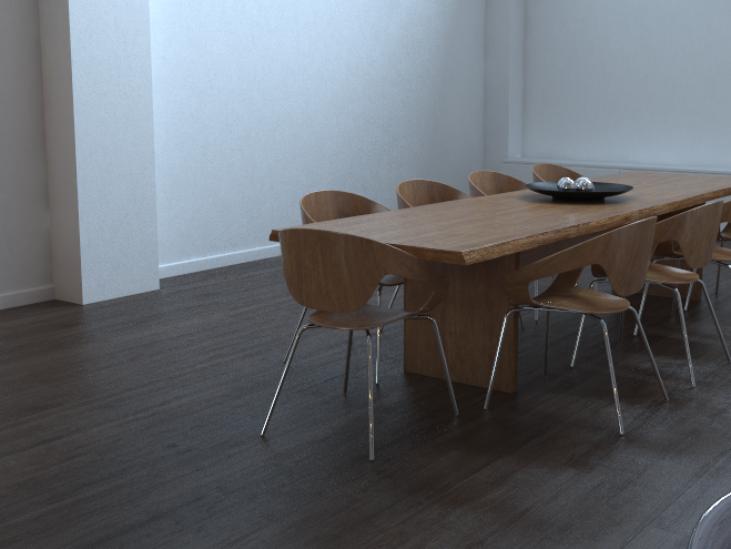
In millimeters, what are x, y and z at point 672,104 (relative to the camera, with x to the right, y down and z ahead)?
(2957, -1633, 9255)

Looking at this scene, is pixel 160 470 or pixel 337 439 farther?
pixel 337 439

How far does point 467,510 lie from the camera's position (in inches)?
125

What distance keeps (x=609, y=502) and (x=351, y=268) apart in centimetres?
121

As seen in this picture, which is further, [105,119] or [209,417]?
[105,119]

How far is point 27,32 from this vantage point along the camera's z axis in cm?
608

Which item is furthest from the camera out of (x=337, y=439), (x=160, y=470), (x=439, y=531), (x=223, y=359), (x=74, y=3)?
(x=74, y=3)

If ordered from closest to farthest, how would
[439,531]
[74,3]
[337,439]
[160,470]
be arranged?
[439,531] → [160,470] → [337,439] → [74,3]

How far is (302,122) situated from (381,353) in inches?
137

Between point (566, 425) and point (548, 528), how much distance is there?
0.96 metres

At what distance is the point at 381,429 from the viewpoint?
12.9 feet

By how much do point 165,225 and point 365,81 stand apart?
2505mm

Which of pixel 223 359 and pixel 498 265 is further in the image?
pixel 223 359

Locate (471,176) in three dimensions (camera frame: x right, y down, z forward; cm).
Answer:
(66, -60, 605)

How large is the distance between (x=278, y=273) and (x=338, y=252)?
371 cm

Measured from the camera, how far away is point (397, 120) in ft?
29.8

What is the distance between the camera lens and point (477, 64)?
1004 centimetres

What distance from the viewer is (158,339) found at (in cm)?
539

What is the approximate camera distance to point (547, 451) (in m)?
3.68

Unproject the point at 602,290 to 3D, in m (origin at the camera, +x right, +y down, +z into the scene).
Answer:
(1.61, 0.11, 6.58)

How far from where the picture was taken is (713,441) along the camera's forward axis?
12.3ft

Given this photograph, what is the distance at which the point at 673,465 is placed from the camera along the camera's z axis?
352 centimetres

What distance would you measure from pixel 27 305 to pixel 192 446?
9.49 ft
